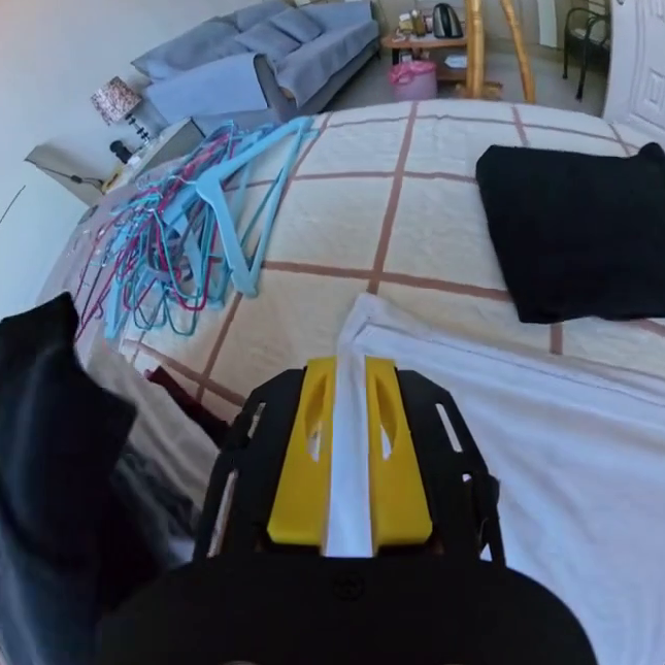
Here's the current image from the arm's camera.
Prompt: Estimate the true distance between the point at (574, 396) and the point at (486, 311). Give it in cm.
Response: Approx. 10.2cm.

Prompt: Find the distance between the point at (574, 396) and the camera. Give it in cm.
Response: Approx. 17.3cm.

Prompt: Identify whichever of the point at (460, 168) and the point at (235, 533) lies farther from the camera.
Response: The point at (460, 168).

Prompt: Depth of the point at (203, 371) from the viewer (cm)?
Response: Approx. 30.7cm.

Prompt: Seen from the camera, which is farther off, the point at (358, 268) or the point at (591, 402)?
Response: The point at (358, 268).

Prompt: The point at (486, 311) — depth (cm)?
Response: Approx. 22.8cm.

